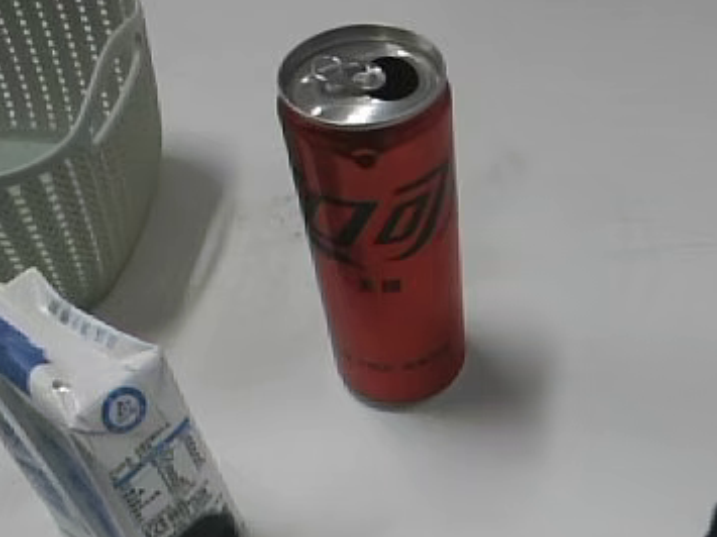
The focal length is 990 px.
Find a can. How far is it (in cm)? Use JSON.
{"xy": [366, 110], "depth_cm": 29.3}
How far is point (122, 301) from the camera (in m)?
0.447
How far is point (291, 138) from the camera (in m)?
0.305
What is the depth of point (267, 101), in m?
0.537
